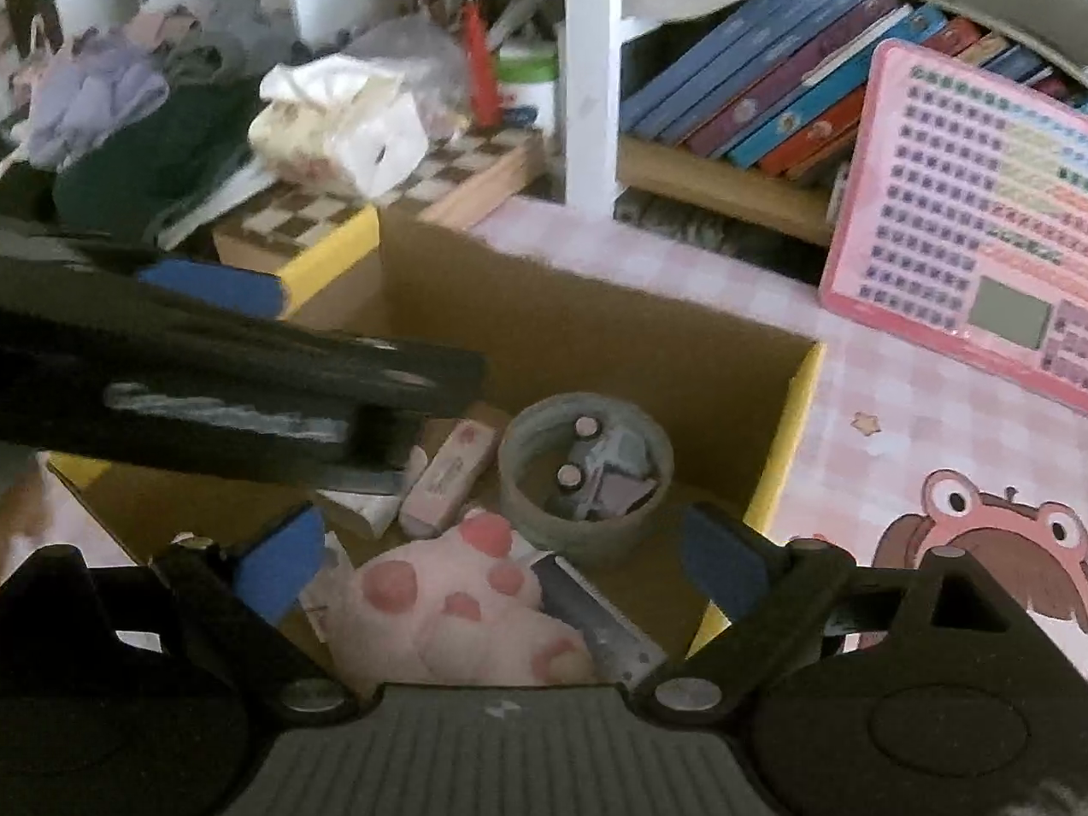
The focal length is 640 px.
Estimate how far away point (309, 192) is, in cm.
50.2
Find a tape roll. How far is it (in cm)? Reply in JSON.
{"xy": [585, 524], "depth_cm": 26.6}
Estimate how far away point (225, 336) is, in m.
0.10
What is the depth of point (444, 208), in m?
0.49
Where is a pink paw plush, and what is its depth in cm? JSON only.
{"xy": [457, 610], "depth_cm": 21.0}
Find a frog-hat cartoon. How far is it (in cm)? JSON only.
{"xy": [1015, 558], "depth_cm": 27.0}
